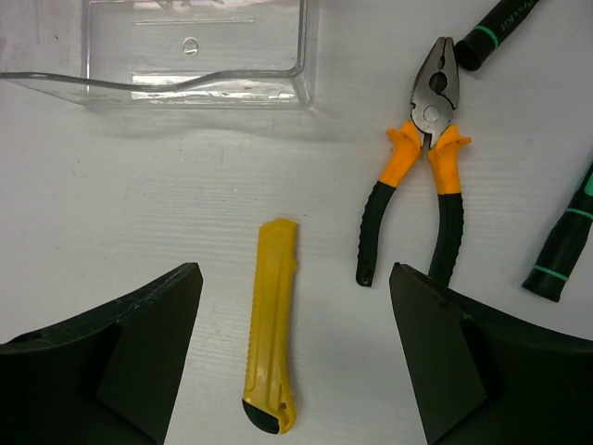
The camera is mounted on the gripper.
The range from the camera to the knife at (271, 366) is 21.5 cm.
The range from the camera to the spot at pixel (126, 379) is 8.8 cm.
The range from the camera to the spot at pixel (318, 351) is 22.0 cm.
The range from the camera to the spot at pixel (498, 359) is 6.9 cm.
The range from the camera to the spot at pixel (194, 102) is 22.6 cm.
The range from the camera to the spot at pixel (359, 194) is 21.4 cm.
